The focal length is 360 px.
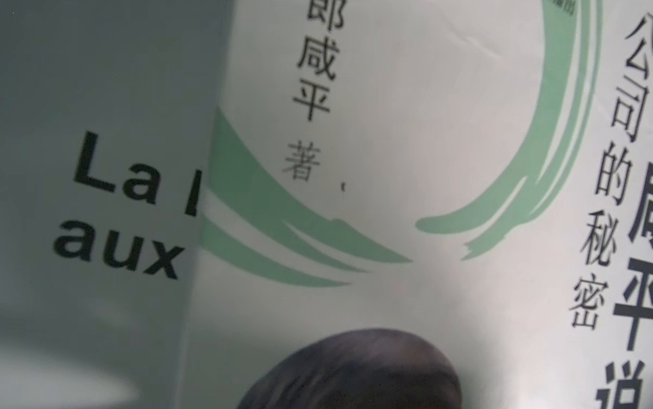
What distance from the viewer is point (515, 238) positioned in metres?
0.10

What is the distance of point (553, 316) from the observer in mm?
102

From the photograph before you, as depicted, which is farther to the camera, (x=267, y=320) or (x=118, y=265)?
(x=118, y=265)

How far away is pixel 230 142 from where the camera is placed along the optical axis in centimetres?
7.2

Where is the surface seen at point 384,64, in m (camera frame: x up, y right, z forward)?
(0.027, 0.013, 0.081)

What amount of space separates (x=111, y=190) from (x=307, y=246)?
0.05 meters

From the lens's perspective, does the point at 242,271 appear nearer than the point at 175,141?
Yes

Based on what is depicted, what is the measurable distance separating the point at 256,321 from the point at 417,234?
4.0 cm

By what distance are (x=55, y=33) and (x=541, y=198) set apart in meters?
0.12

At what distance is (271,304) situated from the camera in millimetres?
73

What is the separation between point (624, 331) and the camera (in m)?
0.11

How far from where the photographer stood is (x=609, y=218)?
10.7 centimetres

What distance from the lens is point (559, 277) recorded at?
0.10m

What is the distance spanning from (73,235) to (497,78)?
0.11 metres

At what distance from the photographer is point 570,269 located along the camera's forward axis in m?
0.10

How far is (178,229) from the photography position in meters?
0.10

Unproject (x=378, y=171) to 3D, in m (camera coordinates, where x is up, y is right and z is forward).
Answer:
(0.006, 0.012, 0.081)

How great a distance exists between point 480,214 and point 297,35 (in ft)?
0.19

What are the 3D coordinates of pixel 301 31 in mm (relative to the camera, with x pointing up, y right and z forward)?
(30, -4, 76)

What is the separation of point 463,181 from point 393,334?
39mm
